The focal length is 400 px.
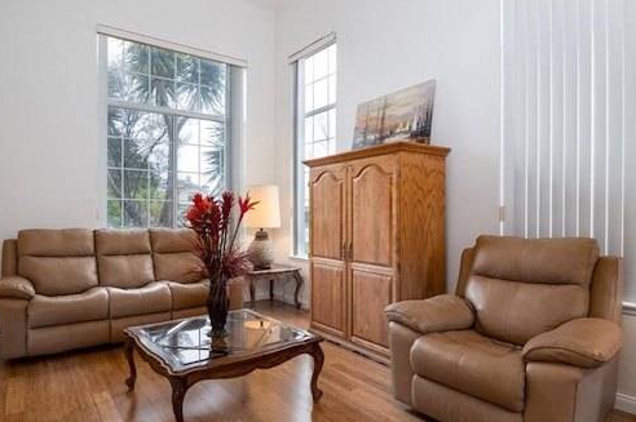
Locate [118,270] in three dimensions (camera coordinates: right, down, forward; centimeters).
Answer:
(-191, 57, 372)

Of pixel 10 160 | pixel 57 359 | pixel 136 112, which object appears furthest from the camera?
pixel 136 112

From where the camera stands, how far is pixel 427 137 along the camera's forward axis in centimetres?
335

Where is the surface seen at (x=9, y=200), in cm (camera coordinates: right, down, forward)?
(-293, -10, 369)

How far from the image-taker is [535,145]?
2774 millimetres

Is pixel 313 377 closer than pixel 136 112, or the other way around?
pixel 313 377

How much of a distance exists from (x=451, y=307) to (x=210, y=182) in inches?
142

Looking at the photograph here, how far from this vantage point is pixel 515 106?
2883 millimetres

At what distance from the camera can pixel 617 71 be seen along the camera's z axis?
2397mm

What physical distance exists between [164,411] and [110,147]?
10.4 feet

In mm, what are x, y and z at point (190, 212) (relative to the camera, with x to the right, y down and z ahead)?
(-731, 10, 2259)

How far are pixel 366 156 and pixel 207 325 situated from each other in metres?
1.75

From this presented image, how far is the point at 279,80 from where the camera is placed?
5.35 meters

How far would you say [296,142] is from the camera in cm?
509

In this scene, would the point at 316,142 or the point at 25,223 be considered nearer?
the point at 25,223

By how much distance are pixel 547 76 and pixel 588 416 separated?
204 centimetres

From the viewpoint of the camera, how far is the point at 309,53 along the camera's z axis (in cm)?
482

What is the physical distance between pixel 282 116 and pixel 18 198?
3068mm

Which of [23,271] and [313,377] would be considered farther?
[23,271]

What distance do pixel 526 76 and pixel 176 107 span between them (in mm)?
3761

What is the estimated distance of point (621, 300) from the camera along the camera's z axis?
2154 mm

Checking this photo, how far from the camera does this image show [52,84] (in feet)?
12.9

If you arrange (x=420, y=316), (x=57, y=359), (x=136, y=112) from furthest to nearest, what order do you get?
(x=136, y=112)
(x=57, y=359)
(x=420, y=316)
